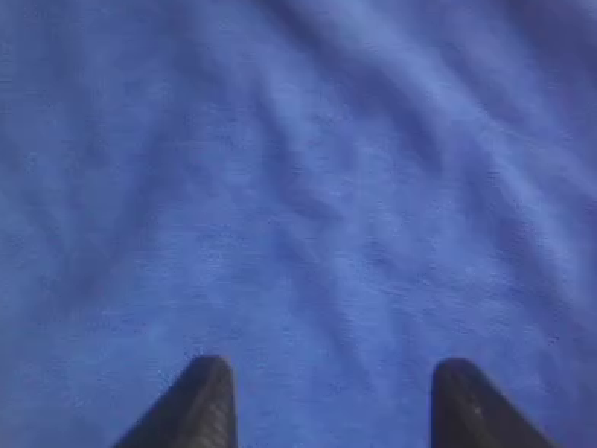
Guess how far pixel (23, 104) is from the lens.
0.23 meters
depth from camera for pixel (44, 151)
0.22 meters
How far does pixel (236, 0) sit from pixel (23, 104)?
0.07 meters
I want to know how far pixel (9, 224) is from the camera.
0.22 meters
